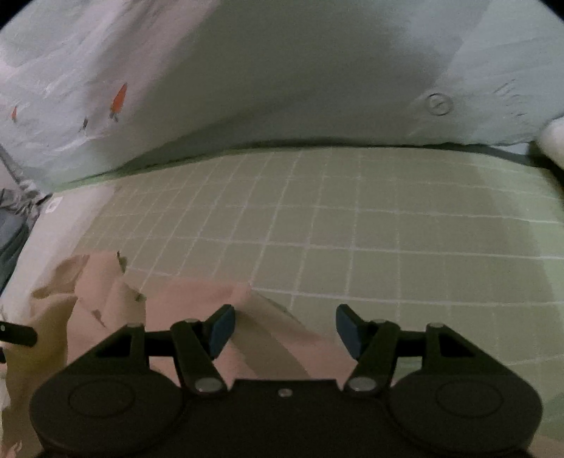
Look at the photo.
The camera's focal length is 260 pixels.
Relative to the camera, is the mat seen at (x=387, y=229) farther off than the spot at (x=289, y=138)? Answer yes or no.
No.

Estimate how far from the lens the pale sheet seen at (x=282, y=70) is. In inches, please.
9.9

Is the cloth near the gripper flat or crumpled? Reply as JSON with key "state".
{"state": "crumpled"}

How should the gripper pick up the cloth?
Pinch a raised fold gently

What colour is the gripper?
Black

